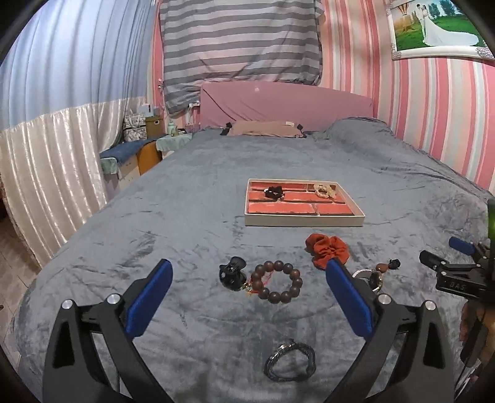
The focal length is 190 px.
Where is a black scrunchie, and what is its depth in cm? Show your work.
Location: (274, 192)
Endpoints: (264, 195), (283, 191)
Span in the image = √((283 − 264)² + (195 − 191)²) = 19 px
Physical span ≈ 6.6 cm
Depth = focal length × physical span / span in the image = 190 × 6.6 / 19 = 66.0 cm
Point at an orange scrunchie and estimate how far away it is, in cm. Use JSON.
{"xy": [328, 250], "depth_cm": 34.9}
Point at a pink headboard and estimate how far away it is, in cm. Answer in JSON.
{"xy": [285, 102], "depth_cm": 180.3}
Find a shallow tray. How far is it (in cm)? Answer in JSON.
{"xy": [305, 221], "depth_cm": 46.5}
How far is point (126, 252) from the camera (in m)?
0.364
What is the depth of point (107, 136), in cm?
151.6
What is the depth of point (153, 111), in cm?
187.6
